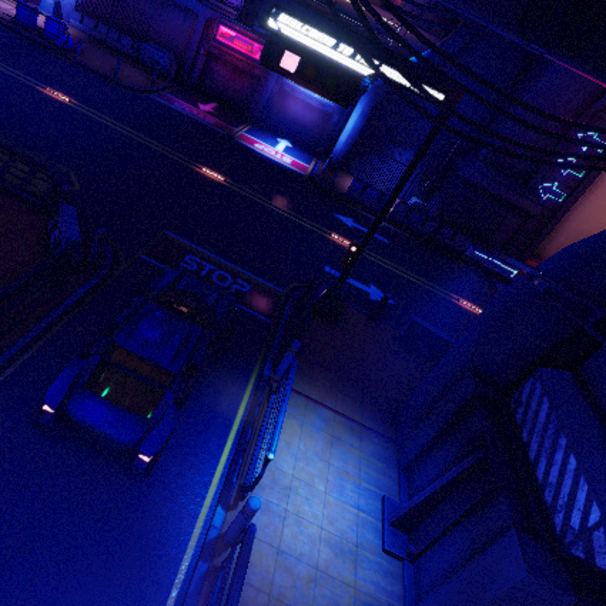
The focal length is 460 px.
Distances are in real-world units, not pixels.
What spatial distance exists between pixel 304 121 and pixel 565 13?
22.7 metres

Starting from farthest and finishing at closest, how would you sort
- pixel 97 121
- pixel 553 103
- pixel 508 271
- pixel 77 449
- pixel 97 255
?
pixel 553 103, pixel 97 121, pixel 97 255, pixel 77 449, pixel 508 271

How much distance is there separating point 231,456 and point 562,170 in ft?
72.4

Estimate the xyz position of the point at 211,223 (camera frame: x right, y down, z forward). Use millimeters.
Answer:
(-3242, -2877, 15633)

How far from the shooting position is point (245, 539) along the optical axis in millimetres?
6599

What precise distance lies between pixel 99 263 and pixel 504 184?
66.6 ft

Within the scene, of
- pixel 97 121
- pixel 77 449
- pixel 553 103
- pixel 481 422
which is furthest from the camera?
pixel 553 103

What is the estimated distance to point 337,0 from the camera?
28222mm

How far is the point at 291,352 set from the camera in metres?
10.7

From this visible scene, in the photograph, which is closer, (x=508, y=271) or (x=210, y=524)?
(x=508, y=271)

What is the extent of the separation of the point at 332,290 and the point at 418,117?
16327 millimetres

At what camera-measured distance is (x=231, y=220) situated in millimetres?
16476

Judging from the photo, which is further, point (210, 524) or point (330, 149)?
point (330, 149)

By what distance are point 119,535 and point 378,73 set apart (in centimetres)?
907

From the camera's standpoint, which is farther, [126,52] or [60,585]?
[126,52]

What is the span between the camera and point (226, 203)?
17.3m

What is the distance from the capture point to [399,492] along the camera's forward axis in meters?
10.3

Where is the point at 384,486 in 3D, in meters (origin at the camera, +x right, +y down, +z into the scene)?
(1.64, 3.72, 10.20)

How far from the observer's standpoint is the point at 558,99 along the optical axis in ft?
69.7

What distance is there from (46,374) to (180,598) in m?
4.43

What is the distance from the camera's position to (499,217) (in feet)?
77.7

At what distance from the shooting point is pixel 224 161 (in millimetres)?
20556

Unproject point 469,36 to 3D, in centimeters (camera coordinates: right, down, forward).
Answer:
(858, -1383, 2257)
